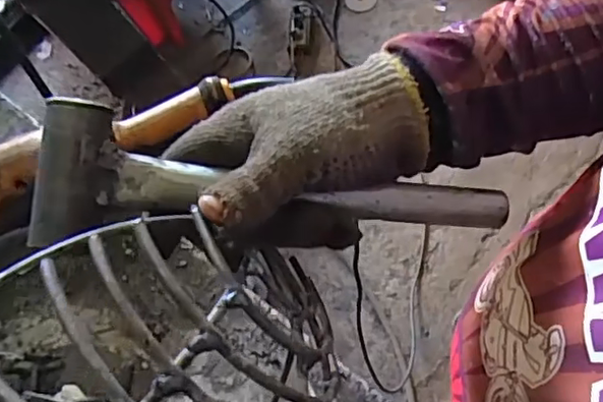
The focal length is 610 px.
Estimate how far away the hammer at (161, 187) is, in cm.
31.8
